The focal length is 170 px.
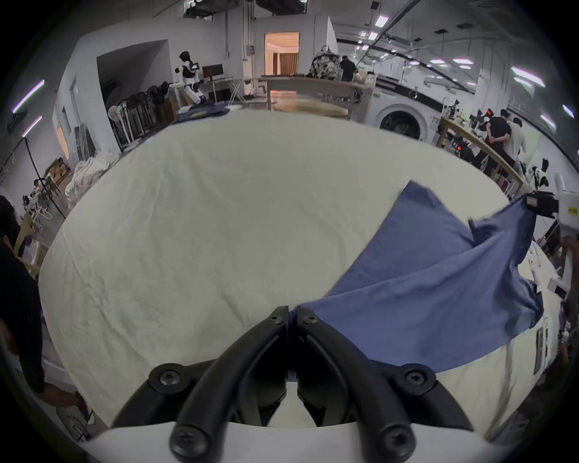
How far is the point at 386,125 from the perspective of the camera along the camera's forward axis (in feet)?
3.38

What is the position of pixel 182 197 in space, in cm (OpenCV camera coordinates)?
(-20.2, -6.5, 28.0)

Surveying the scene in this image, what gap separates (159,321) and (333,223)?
0.28 metres

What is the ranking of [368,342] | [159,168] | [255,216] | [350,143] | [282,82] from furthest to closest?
[282,82] > [350,143] > [159,168] > [255,216] > [368,342]

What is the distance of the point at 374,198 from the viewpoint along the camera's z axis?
307 millimetres

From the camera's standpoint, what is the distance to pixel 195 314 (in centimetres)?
16.6

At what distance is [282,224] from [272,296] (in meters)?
0.11

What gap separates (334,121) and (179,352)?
883mm

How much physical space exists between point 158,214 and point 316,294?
0.29m

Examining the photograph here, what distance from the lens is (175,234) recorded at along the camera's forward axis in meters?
0.23

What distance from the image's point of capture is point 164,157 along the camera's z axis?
388 mm

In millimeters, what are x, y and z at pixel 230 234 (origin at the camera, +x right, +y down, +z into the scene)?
(-85, 4, 237)

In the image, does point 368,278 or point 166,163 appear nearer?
point 368,278

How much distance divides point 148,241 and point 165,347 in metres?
0.17

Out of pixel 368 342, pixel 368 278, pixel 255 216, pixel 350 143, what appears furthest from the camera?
pixel 350 143

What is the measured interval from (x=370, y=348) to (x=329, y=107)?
1888 mm

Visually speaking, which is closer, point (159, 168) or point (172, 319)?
point (172, 319)

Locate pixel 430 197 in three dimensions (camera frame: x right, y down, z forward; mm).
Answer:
(309, -75, 292)

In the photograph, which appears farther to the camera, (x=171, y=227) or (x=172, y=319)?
(x=171, y=227)

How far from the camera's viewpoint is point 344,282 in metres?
0.20

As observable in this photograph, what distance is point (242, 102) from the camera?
3.56 meters

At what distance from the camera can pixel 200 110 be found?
2.125ft

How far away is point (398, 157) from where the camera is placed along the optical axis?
452mm
